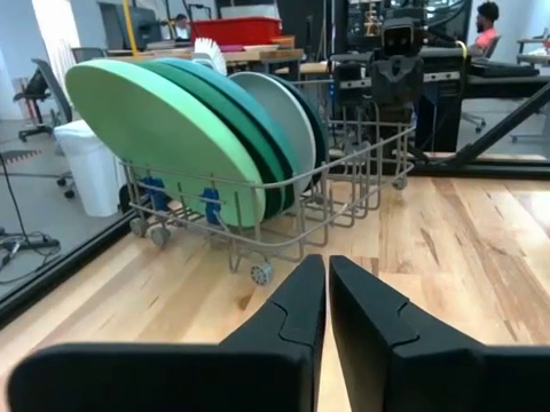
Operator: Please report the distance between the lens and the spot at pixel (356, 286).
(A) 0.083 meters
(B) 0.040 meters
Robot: (A)
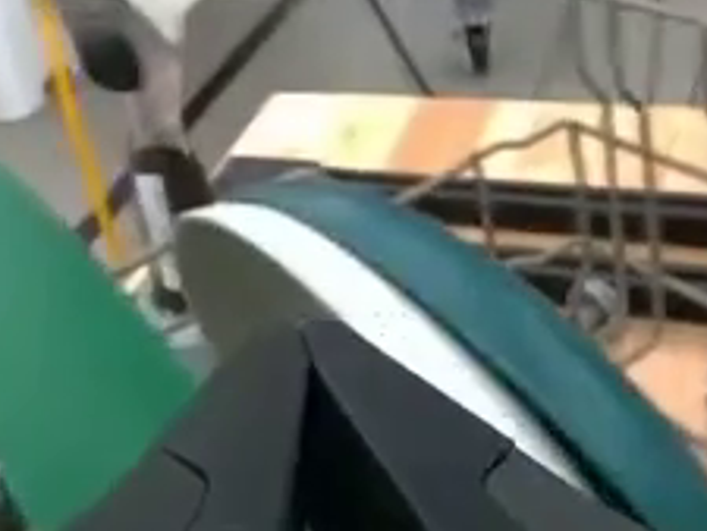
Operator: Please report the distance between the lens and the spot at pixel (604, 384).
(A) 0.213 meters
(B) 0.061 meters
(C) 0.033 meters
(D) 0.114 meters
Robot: (A)
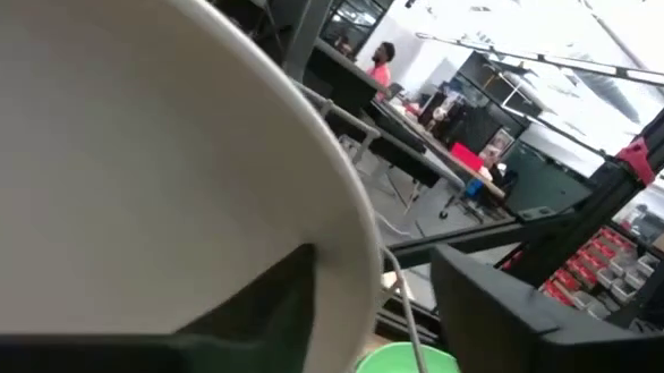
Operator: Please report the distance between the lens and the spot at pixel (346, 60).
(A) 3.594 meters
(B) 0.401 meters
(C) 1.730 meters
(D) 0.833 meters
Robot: (D)
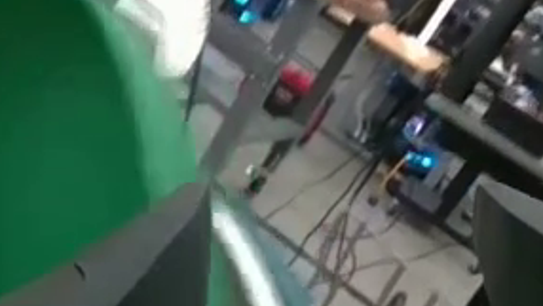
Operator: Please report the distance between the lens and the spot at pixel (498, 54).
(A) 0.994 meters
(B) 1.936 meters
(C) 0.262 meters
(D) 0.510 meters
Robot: (A)
